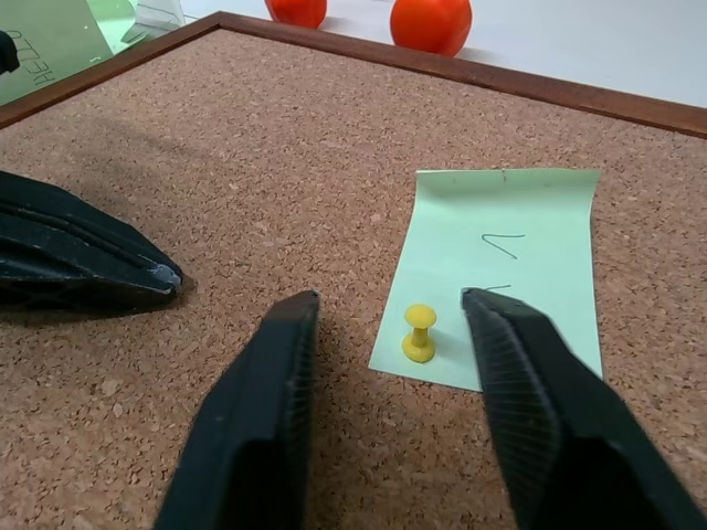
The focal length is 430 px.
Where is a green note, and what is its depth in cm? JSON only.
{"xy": [504, 231], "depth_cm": 12.7}
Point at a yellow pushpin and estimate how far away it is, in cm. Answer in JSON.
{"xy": [418, 347], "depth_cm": 10.1}
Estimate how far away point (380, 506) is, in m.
0.081
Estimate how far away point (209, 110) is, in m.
0.193
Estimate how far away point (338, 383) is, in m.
0.099
